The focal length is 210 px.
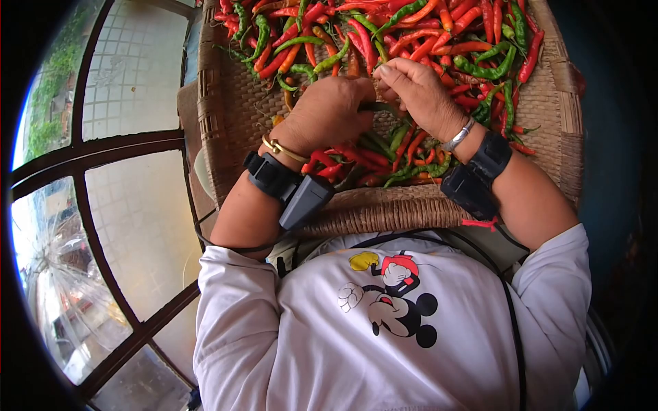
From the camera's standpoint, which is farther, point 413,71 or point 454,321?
point 413,71

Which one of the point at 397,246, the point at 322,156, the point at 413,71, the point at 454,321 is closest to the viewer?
the point at 454,321

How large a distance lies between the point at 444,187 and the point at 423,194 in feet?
0.28

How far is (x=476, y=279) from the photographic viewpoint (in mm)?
179

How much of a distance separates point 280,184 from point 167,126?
1.02m

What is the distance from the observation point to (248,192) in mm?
216

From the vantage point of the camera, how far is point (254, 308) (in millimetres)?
178

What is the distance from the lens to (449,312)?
15.4cm

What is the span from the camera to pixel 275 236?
0.24 meters

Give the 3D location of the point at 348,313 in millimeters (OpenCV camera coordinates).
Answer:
(13, 100, 166)

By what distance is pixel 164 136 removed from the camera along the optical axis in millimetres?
802

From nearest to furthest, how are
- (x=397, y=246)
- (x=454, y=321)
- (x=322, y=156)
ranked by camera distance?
(x=454, y=321) → (x=397, y=246) → (x=322, y=156)

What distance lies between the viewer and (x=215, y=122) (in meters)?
0.27

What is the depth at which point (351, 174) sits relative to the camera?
1.084 feet

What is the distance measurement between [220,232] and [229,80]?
0.25 m

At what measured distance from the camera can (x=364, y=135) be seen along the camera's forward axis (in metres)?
0.31

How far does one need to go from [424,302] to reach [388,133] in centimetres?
24.6

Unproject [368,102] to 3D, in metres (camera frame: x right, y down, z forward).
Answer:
(0.045, -0.125, 0.249)

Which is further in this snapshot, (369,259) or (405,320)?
(369,259)

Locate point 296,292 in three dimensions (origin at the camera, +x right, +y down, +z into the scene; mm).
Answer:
(-40, 99, 206)

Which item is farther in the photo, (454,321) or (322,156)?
(322,156)

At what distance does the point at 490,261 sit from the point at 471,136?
0.19 metres

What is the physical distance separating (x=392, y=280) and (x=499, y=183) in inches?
6.09
